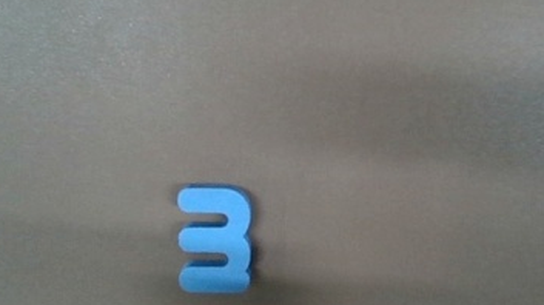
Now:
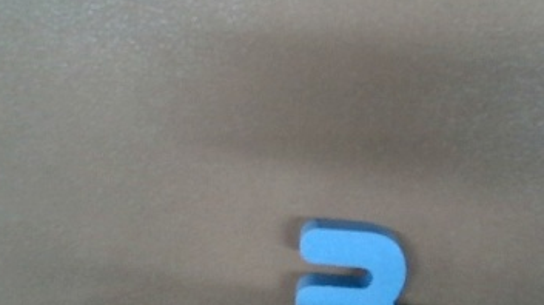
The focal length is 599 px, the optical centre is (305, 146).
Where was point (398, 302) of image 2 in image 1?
[247, 235]
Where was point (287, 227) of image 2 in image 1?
[171, 190]
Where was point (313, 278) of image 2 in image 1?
[189, 223]
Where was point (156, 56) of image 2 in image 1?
[75, 80]
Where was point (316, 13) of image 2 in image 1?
[179, 46]
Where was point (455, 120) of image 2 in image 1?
[277, 111]
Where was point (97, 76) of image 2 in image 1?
[36, 96]
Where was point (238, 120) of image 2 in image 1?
[133, 120]
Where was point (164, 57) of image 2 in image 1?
[80, 81]
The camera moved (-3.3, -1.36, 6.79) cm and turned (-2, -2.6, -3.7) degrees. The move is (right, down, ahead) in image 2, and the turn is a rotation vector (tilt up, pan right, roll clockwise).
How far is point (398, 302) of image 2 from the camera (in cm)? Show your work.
Same point in image 1: (247, 235)
Lens distortion: small
Without the rotation = (247, 235) rotated by (2, 2.6, 3.7) degrees = (270, 210)
Shift in x = 270 − 398 = -128 px
Pixels from centre = 270 − 305 = -35 px
Depth = (focal length × move right − pixels from centre × move ahead) / shift = (599 × (-3.3) − (-35) × 6.79) / (-128) = (-1976.7 − (-237.65)) / (-128) = -1739.05 / (-128) = 13.6 cm
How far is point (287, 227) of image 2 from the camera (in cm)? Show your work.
Same point in image 1: (171, 190)
Lens distortion: small
Without the rotation = (171, 190) rotated by (2, 2.6, 3.7) degrees = (198, 161)
Shift in x = 198 − 287 = -89 px
Pixels from centre = 198 − 305 = -107 px
Depth = (focal length × move right − pixels from centre × move ahead) / shift = (599 × (-3.3) − (-107) × 6.79) / (-89) = (-1976.7 − (-726.53)) / (-89) = -1250.17 / (-89) = 14.0 cm
